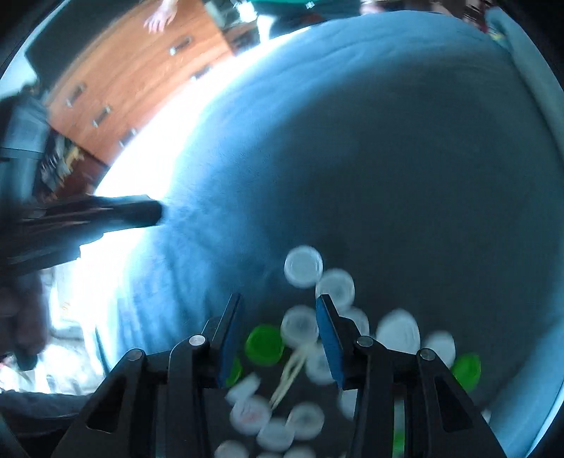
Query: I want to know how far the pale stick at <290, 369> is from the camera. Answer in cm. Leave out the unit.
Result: 14.4
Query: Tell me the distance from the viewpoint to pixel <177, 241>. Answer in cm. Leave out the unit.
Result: 21.7
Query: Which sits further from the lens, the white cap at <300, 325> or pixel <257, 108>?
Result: pixel <257, 108>
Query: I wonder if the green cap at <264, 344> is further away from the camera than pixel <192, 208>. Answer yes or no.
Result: No.
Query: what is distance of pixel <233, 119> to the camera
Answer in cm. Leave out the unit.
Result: 24.6
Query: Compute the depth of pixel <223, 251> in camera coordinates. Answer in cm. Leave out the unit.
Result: 19.7
